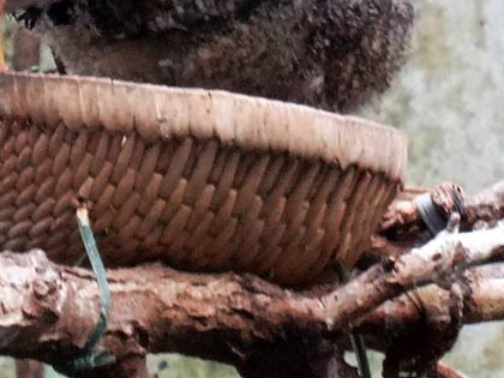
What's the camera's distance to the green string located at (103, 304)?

29.6 inches

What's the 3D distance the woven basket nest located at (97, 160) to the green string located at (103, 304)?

2.1 inches

